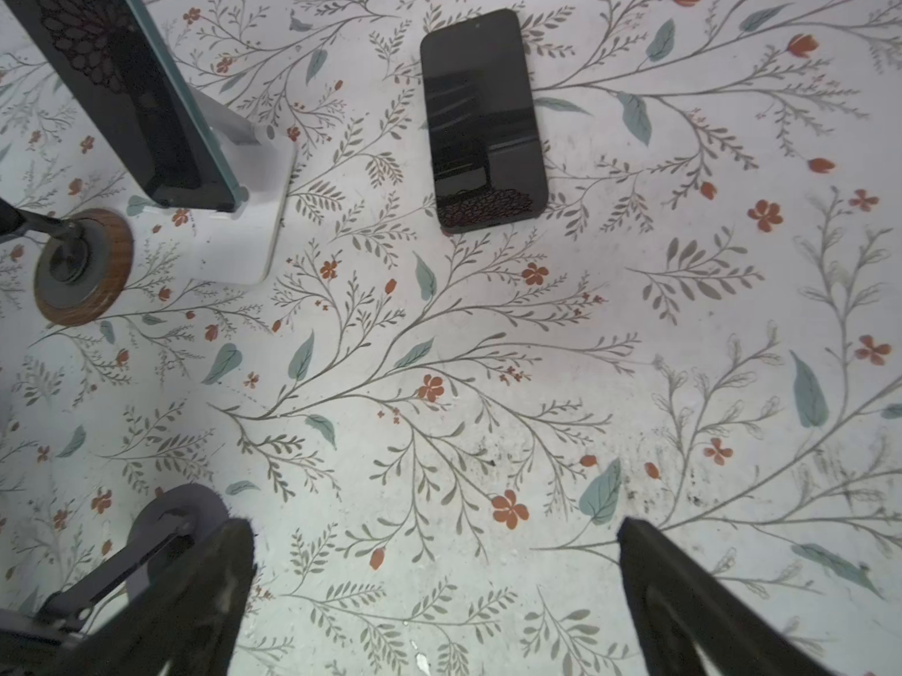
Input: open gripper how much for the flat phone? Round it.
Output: approx. 3 inches
